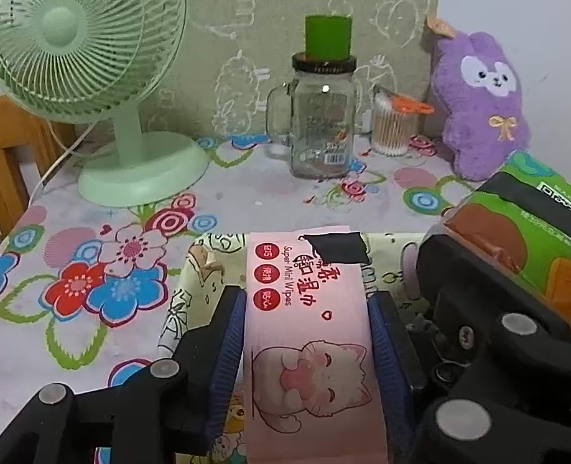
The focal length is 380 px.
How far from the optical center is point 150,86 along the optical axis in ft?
1.074

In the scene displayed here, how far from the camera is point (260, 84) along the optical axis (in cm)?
51.7

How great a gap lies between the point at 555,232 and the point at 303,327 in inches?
3.24

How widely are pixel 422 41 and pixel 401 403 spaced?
0.547 m

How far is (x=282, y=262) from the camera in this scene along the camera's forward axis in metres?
0.132

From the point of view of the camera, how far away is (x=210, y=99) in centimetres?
52.8

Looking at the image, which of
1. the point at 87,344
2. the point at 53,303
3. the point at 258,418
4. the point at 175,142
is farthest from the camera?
the point at 175,142

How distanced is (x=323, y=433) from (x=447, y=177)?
0.429m

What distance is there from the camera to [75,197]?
0.422m

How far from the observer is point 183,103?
528mm

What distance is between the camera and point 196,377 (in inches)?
2.96

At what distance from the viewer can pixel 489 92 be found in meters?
0.419

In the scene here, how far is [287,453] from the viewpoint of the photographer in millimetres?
91

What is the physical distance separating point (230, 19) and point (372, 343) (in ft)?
1.593

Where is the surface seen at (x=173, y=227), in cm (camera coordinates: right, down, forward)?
(-11.3, -0.3, 37.6)

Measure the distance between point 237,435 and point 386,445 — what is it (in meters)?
0.096

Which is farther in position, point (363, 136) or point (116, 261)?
point (363, 136)

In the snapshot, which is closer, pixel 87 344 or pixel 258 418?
pixel 258 418

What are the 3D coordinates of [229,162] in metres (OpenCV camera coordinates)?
(-0.073, -0.089, 0.486)

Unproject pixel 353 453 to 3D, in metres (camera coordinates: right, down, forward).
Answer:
(0.017, 0.060, 0.090)

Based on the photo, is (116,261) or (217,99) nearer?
(116,261)

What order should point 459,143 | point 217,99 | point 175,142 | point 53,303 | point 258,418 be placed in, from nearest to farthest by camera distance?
point 258,418
point 53,303
point 459,143
point 175,142
point 217,99

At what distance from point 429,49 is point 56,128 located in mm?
570
